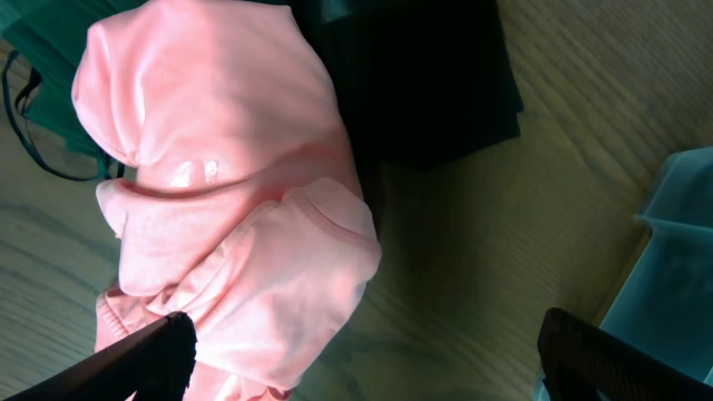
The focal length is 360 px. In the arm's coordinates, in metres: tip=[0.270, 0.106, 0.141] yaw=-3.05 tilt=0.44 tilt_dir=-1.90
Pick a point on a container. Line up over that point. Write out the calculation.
Container: at (668, 256)
Where the gripper would land: (325, 263)
Error right in the picture: about 0.257 m
Error up in the picture: about -0.014 m
Picture right, in the arm's axes = (cos(yaw), sin(yaw)) = (cos(-3.05), sin(-3.05)) = (-0.996, -0.091)
Picture up, in the arm's axes = (-sin(yaw), cos(yaw)) = (0.091, -0.996)
Move = error right * picture right + error up * picture up = 0.257 * (-0.996, -0.091) + (-0.014) * (0.091, -0.996) = (-0.257, -0.009) m
New position = tip + move = (0.270, 0.106) + (-0.257, -0.009) = (0.013, 0.097) m
Distance to move = sqrt((-0.257)^2 + (-0.009)^2) = 0.257 m
Already lined up (within 0.02 m)? 0.257 >= 0.02, so no
